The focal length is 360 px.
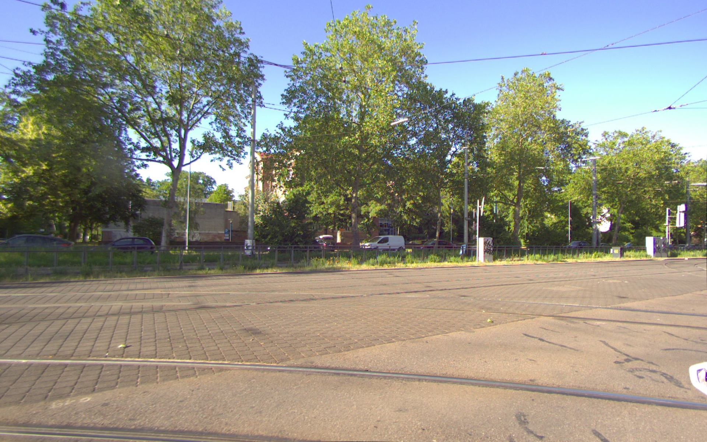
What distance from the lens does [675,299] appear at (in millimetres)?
8348

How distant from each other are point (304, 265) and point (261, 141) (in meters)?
15.9

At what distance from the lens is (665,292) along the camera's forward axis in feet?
31.5

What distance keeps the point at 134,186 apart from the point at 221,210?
1946 cm

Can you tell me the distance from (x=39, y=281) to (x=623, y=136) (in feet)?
212

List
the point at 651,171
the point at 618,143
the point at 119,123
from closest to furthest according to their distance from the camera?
the point at 119,123
the point at 651,171
the point at 618,143

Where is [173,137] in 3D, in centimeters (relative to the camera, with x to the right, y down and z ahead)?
(-1382, -631, 2748)

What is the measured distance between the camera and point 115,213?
42316 millimetres

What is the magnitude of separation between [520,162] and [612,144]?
2428 centimetres

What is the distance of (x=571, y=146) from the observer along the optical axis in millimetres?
35056

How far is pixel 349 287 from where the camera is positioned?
9377 millimetres

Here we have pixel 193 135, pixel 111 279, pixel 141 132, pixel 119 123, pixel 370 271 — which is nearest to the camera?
pixel 111 279

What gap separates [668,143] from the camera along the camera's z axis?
54.4 meters

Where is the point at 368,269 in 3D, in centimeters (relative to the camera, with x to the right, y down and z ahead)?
(46, 170, 1392)

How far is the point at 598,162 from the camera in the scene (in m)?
50.0

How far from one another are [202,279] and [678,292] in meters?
13.1

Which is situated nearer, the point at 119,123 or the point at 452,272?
the point at 452,272

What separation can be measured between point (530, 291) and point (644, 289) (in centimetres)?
340

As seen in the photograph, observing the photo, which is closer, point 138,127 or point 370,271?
point 370,271

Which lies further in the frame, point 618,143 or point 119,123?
point 618,143

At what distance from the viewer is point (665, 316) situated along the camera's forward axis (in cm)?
667

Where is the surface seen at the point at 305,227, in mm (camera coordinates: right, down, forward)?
(-3510, 248, 25253)

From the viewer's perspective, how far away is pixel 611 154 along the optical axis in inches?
1921
